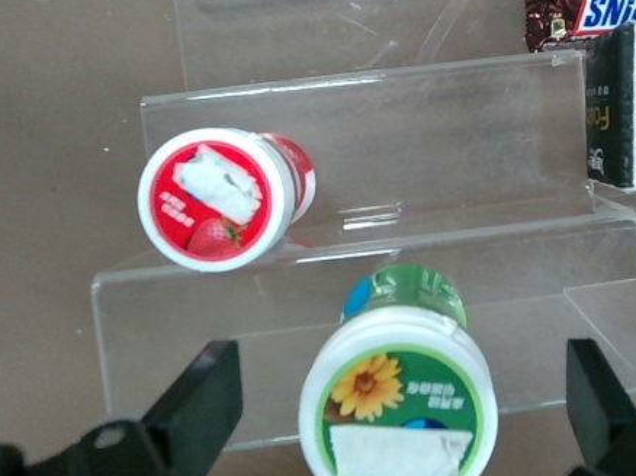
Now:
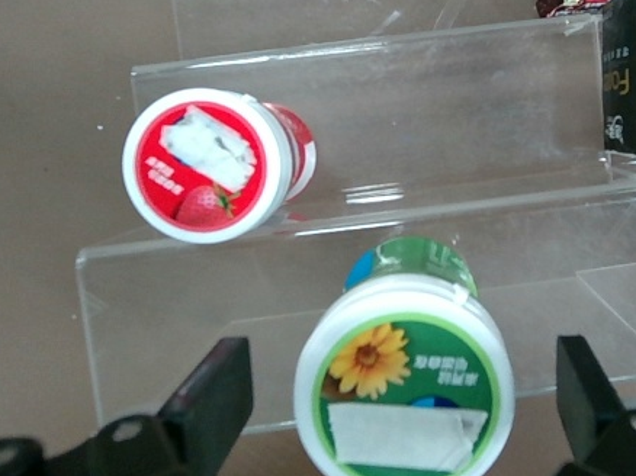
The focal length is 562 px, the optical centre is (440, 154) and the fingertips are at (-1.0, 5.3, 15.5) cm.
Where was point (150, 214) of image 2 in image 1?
[162, 244]
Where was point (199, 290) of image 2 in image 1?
[207, 313]
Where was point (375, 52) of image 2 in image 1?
[371, 85]
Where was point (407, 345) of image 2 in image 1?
[400, 373]
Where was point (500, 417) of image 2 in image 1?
[483, 437]
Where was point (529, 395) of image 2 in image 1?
[516, 411]
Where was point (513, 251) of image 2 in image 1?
[499, 277]
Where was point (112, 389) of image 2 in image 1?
[123, 405]
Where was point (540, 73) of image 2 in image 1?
[528, 105]
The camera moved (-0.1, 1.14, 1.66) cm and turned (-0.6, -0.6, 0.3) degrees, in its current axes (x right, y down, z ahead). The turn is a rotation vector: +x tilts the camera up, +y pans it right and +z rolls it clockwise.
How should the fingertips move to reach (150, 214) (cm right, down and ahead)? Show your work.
Match in image 1: (162, 244)
Lens distortion: small
Without the rotation = (162, 244) rotated by (0.6, 0.6, -0.3) degrees = (170, 239)
Shift in y = 239 - 214 = 25 px
Pixels from centre = 239 - 154 = 85 px
Depth = (focal length * move down - pixels from centre * move ahead) / shift = (562 * 1.14 - 85 * 1.66) / 25 = (640.68 - 141.1) / 25 = 499.58 / 25 = 20.0 cm
Right of the camera = (x - centre x) * depth / focal length = (150 - 440) * 20.0 / 562 = -10.3 cm
Down from the camera = (y - centre y) * depth / focal length = (214 - 154) * 20.0 / 562 = 2.1 cm
Offset = (right, down, depth) - fingertips = (-10.3, 2.1, 20.0) - (-1.0, 5.3, 15.5) = (-9.3, -3.2, 4.5) cm
Between the fingers? no
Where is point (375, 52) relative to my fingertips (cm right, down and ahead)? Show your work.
Match in image 1: (371, 85)
Lens distortion: small
Without the rotation = (371, 85) rotated by (0.6, 0.6, -0.3) degrees = (377, 79)
Shift in y = 79 - 52 = 27 px
Pixels from centre = 79 - 154 = -75 px
Depth = (focal length * move down - pixels from centre * move ahead) / shift = (562 * 1.14 - (-75) * 1.66) / 27 = (640.68 - (-124.5)) / 27 = 765.18 / 27 = 28.3 cm
Right of the camera = (x - centre x) * depth / focal length = (375 - 440) * 28.3 / 562 = -3.3 cm
Down from the camera = (y - centre y) * depth / focal length = (52 - 154) * 28.3 / 562 = -5.1 cm
Offset = (right, down, depth) - fingertips = (-3.3, -5.1, 28.3) - (-1.0, 5.3, 15.5) = (-2.3, -10.4, 12.8) cm
Between the fingers? no
